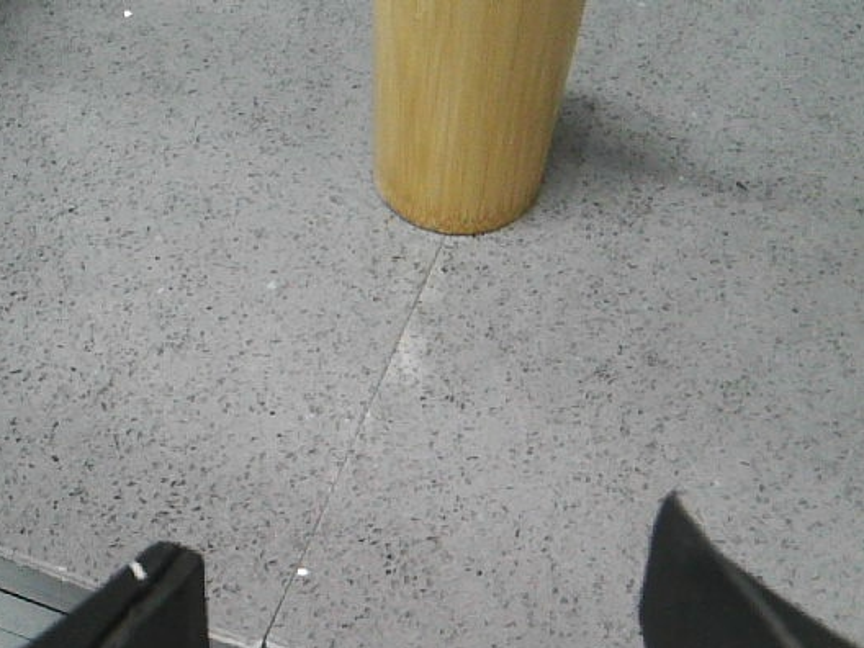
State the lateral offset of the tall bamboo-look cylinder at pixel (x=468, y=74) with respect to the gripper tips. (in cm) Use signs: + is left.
-1.9
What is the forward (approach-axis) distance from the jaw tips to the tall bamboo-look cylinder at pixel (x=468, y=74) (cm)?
21.6
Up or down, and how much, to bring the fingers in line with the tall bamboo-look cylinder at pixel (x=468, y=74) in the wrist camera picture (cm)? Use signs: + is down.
-7.0
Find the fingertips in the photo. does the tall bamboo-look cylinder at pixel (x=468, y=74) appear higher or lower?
higher
